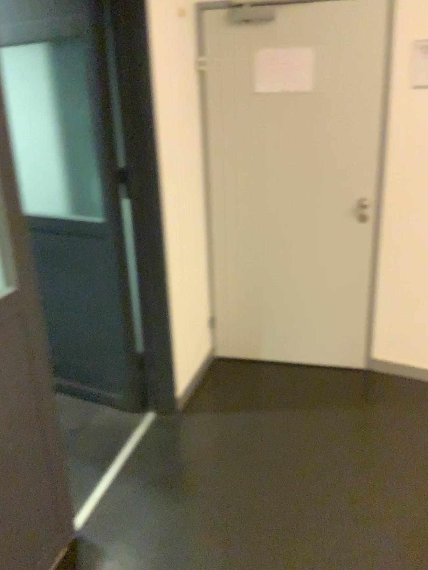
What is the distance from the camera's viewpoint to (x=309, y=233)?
3.01 m

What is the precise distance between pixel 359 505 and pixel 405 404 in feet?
2.69

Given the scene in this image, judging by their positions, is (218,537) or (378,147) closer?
(218,537)

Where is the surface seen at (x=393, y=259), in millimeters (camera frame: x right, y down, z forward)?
(982, -137, 2908)

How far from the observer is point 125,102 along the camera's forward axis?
231 centimetres

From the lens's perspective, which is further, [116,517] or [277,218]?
[277,218]

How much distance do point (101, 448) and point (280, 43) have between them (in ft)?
7.22

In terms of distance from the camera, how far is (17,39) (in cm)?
240

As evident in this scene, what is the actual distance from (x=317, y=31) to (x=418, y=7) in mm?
473

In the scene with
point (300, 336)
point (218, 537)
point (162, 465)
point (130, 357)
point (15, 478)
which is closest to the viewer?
point (15, 478)

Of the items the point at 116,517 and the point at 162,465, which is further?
the point at 162,465

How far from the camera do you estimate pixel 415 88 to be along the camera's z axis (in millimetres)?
2595

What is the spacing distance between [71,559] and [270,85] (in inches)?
92.7

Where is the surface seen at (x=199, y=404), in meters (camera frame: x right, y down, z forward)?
(-0.08, 0.65, 2.91)

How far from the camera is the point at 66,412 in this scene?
287 cm

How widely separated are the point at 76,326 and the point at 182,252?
0.70m

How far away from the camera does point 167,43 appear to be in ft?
8.76

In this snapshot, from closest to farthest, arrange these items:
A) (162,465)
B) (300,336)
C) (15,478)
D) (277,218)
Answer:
(15,478)
(162,465)
(277,218)
(300,336)

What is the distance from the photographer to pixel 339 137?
280cm

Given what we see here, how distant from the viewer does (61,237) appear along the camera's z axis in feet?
8.68

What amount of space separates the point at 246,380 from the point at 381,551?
1.35 metres

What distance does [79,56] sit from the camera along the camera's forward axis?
2.27m

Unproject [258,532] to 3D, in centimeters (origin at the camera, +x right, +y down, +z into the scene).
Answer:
(17, 94, 203)
